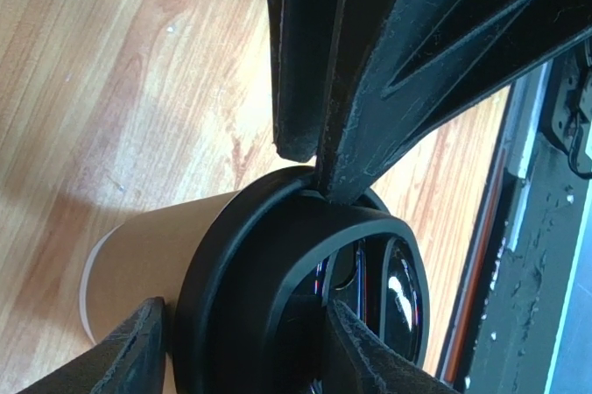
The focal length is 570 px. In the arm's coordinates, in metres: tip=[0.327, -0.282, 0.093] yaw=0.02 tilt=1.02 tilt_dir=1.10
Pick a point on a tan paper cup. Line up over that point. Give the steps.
Tan paper cup: pixel (138, 259)
Going straight down, the gripper lands at: (243, 318)
Offset right in the image ≈ -0.012 m
Offset up in the image ≈ 0.014 m
Image right, in the arm's axes = (cos(yaw), sin(yaw)) = (cos(0.02), sin(0.02)) = (1.000, 0.020)
Image up, in the arm's axes = (-sin(yaw), cos(yaw)) = (-0.020, 1.000)
Move = offset right × image right + offset up × image up = -0.012 × (1.000, 0.020) + 0.014 × (-0.020, 1.000) = (-0.012, 0.014) m
New position = tip + move = (0.327, -0.282) + (-0.012, 0.014) = (0.315, -0.268) m
Distance to move = √((-0.012)² + 0.014²) = 0.018 m
Lined up already (within 0.02 m)? 0.018 < 0.02, so yes
